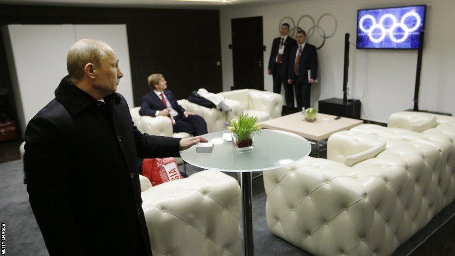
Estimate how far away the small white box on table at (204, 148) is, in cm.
189.6
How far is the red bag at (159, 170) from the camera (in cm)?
255.9
